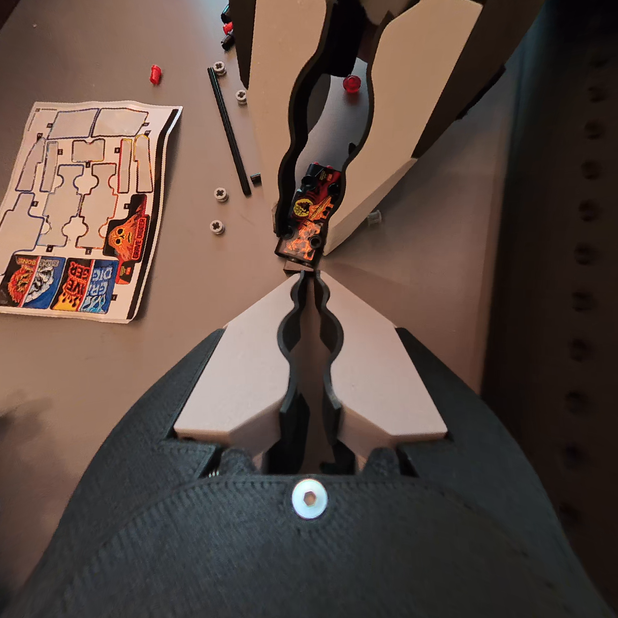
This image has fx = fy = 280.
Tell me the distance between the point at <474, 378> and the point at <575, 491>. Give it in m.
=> ~0.052m
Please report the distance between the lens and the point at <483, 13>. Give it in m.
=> ~0.075m
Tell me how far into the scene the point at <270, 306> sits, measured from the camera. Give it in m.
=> ~0.106m
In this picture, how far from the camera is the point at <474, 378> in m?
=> ~0.139m
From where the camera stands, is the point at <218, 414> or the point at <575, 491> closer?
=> the point at <218, 414>
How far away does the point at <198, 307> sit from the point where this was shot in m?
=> ~0.157m
